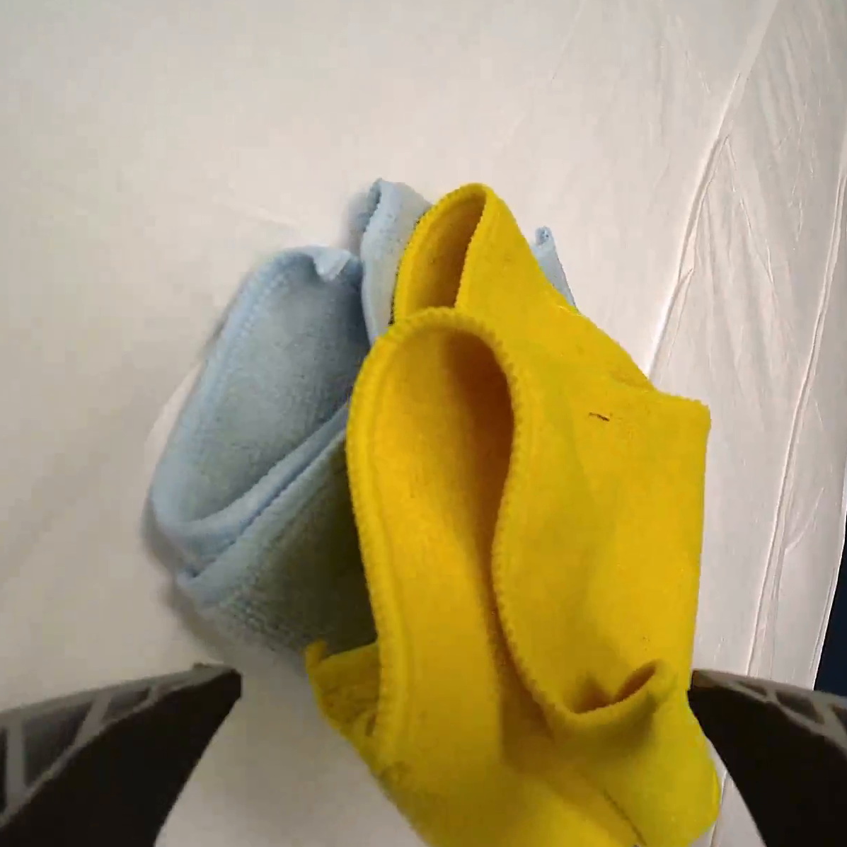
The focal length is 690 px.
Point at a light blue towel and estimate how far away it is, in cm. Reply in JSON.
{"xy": [249, 485], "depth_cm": 13.9}
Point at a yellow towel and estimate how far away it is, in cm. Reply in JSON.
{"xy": [526, 480], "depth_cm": 11.6}
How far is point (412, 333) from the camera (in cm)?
11.5
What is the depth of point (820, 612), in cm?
59.7
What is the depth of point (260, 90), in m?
0.150
